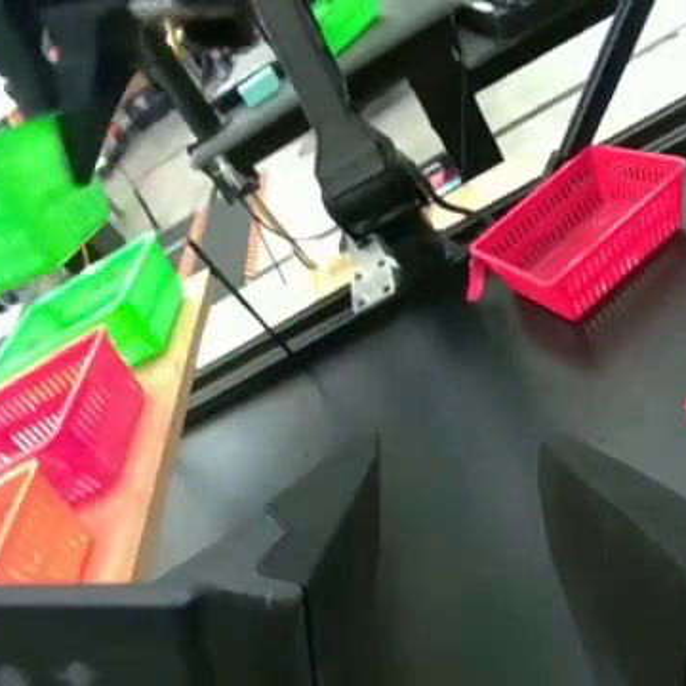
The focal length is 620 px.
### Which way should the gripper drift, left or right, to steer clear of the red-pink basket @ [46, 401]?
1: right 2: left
1

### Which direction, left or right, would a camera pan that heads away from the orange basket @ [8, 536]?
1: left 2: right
2

